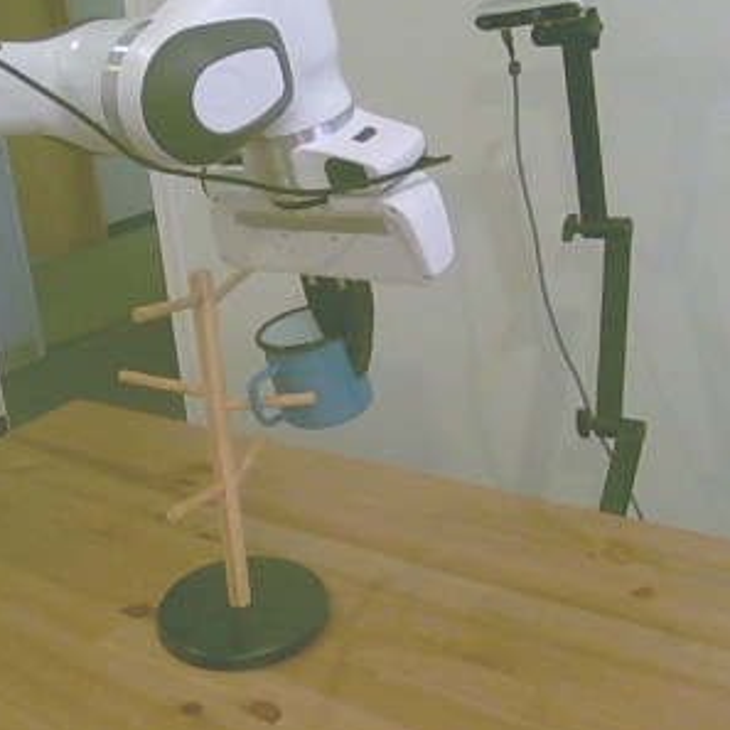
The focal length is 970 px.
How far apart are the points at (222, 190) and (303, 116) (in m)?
0.123
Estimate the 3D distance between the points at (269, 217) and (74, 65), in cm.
19.1
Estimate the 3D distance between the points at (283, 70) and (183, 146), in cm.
8.3
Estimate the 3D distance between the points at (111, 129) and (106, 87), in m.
0.029
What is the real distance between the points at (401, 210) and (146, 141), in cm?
17.9
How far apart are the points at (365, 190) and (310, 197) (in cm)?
4.9
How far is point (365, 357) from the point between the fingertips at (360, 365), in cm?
1.6
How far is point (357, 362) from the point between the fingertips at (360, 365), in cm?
1.6
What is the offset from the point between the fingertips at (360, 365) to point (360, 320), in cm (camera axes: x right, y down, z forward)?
-0.5, -3.7, -3.6
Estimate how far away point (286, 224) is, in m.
0.737
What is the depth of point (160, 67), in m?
0.579
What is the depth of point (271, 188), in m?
0.689
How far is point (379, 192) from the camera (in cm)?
65.5
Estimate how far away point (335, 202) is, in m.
0.682
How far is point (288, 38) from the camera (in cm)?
63.1
